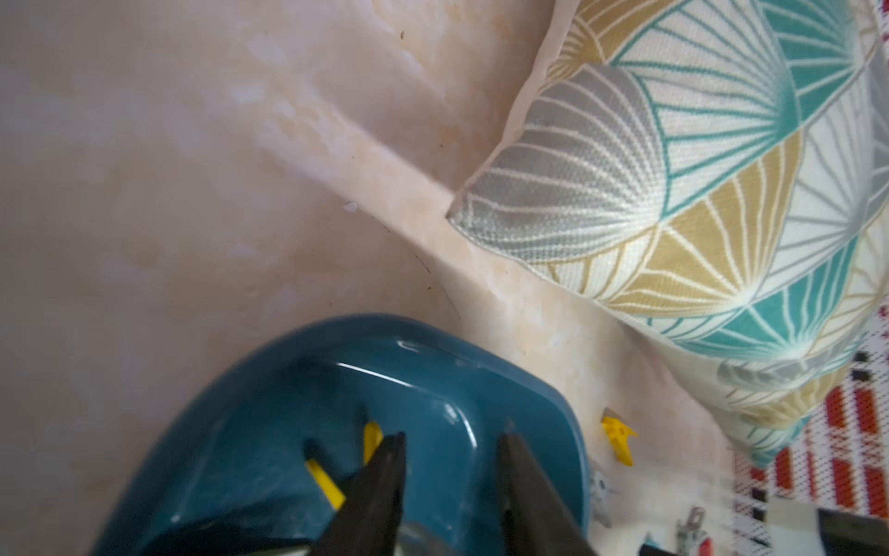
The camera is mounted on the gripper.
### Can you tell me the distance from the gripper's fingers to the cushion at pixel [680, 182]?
11.2 cm

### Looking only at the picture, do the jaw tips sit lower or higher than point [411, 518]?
higher

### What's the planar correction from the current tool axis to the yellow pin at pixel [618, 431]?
right: 15.3 cm, down: 15.7 cm

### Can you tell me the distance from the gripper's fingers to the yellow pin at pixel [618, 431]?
25.5 cm

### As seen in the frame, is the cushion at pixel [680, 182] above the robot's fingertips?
yes

